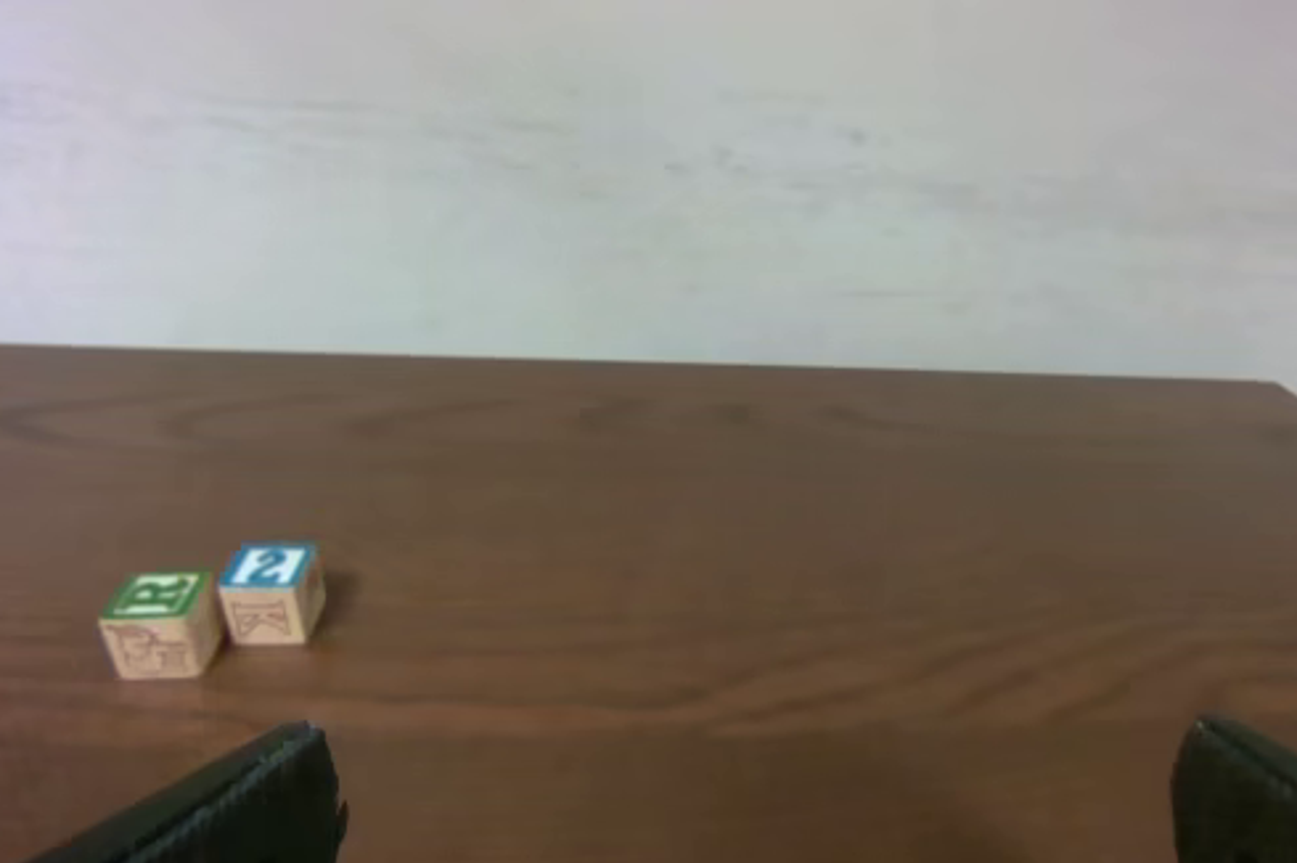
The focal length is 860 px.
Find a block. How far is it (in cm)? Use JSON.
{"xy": [276, 578], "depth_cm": 34.2}
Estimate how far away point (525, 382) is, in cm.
58.5
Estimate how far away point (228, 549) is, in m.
0.403
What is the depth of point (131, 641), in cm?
32.1
